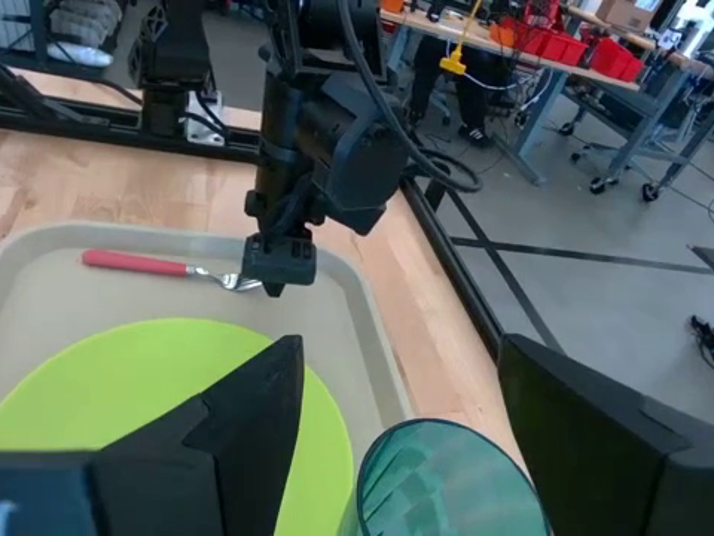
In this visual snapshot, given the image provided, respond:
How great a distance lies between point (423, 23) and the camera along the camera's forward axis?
8.012ft

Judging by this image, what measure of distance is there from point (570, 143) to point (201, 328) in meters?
4.391

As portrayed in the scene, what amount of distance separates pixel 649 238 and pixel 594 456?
350.4cm

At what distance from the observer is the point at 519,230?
8.679 ft

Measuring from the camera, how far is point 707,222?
11.715 feet

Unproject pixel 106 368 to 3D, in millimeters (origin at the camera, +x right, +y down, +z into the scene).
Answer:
(-190, 76, 359)

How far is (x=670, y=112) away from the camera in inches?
131.62

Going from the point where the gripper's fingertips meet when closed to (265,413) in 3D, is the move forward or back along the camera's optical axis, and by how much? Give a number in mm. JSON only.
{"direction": "back", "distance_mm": 35}

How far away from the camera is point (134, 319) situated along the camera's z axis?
0.423m

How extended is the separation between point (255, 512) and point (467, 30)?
113.96 inches

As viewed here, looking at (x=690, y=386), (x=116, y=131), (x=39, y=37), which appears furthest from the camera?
(x=39, y=37)

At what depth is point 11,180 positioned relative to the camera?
20.37 inches

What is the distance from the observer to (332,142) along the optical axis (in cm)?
29.8

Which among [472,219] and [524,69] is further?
[524,69]

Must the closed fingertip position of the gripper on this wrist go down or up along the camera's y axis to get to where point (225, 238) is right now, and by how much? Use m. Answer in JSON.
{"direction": "up", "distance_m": 0.050}

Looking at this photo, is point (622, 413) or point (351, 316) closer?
point (622, 413)

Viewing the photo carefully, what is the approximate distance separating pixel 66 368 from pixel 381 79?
1.011 feet

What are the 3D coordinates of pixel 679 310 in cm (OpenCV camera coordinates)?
(166.7, 22.0, 247.5)

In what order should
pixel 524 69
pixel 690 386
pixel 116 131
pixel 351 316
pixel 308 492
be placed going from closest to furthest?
1. pixel 308 492
2. pixel 351 316
3. pixel 116 131
4. pixel 690 386
5. pixel 524 69

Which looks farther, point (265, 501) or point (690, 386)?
point (690, 386)

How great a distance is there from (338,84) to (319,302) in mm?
252

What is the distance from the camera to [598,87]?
3.546 metres

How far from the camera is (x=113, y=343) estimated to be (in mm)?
373

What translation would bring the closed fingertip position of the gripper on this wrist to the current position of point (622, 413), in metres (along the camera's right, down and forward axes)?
(0.028, 0.002, -0.042)

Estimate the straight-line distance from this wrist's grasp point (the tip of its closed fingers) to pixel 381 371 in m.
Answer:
0.347

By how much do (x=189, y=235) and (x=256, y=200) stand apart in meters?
0.144

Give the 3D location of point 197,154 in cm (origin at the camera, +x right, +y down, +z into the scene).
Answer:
(-22.3, -15.9, 66.6)
